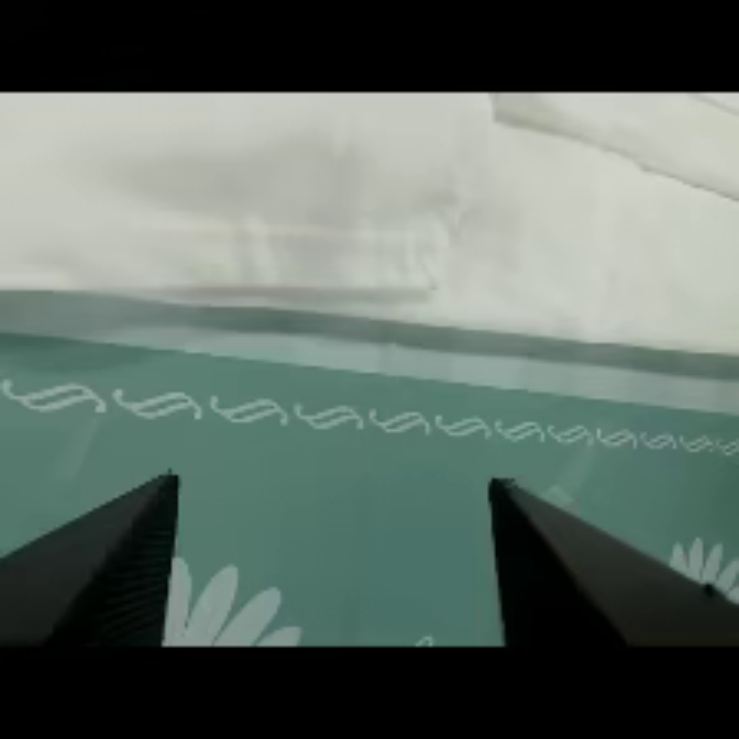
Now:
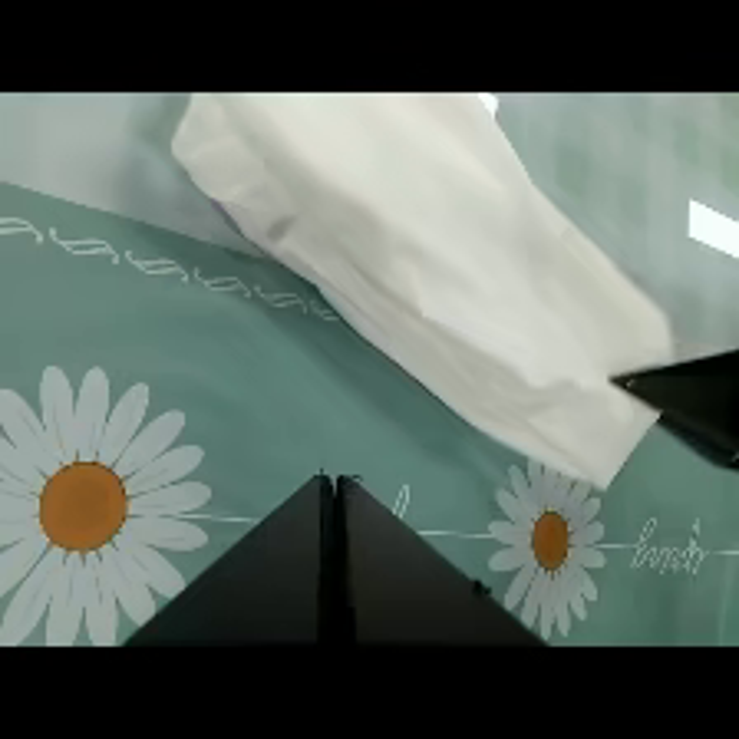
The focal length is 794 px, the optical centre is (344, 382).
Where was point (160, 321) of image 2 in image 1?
[255, 483]
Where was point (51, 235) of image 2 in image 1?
[121, 400]
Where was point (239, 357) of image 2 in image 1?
[348, 509]
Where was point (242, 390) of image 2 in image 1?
[351, 548]
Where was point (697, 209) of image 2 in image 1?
out of view
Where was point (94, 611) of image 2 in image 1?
out of view
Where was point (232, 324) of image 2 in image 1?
[341, 469]
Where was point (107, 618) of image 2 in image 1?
out of view
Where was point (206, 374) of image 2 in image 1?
[309, 537]
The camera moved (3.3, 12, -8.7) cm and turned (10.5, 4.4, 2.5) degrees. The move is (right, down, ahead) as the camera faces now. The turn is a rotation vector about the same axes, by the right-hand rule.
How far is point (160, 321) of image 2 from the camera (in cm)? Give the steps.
Match in image 1: (255, 483)
Lens distortion: small
Corrected for the turn = (255, 483) rotated by (-10.5, -4.4, -2.5) degrees = (195, 644)
Disparity in y = 644 - 321 = 323 px
Pixels from centre = 644 - 382 = 262 px
Depth = (focal length × move down - pixels from centre × move ahead) / disparity = (794 × 12 - 262 × (-8.7)) / 323 = (9528 - (-2279.4)) / 323 = 11807.4 / 323 = 36.6 cm
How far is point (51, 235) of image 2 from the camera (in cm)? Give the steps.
Match in image 1: (121, 400)
Lens distortion: small
Corrected for the turn = (121, 400) rotated by (-10.5, -4.4, -2.5) degrees = (52, 562)
Disparity in y = 562 - 235 = 327 px
Pixels from centre = 562 - 382 = 180 px
Depth = (focal length × move down - pixels from centre × move ahead) / disparity = (794 × 12 - 180 × (-8.7)) / 327 = (9528 - (-1566)) / 327 = 11094 / 327 = 33.9 cm
